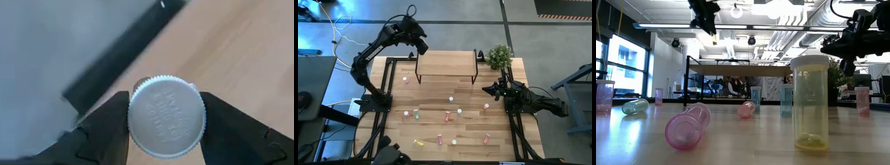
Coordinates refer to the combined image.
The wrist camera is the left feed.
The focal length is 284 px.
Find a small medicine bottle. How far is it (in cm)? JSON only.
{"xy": [166, 114], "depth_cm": 9.2}
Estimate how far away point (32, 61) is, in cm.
136.0
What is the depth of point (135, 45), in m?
0.872
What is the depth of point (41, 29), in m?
1.413
